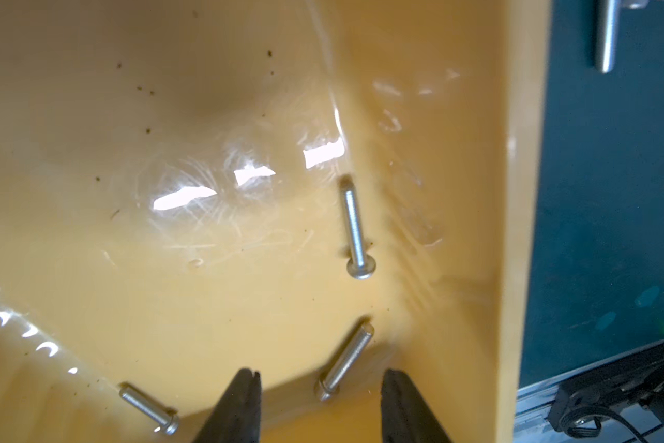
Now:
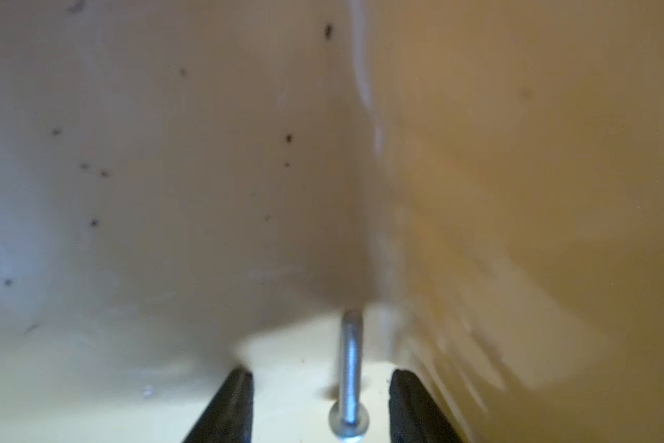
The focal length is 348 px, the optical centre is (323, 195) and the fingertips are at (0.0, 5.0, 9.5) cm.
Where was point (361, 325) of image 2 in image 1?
[354, 191]
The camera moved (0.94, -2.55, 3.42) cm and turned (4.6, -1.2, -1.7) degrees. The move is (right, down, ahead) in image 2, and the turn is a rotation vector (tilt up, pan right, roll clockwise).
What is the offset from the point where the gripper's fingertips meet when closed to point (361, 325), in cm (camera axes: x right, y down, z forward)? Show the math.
Same point in image 1: (354, 191)
Lens distortion: small, but non-square pixels can throw off triangulation
Depth ~ 9.6 cm
Right of the camera ~ 1.0 cm
Down from the camera ~ 3.4 cm
Offset = (right, down, depth) - fingertips = (1.0, 3.4, 9.6) - (0.0, 5.0, 9.5) = (1.0, -1.6, 0.1) cm
Would closing now pinch that exact spot? maybe
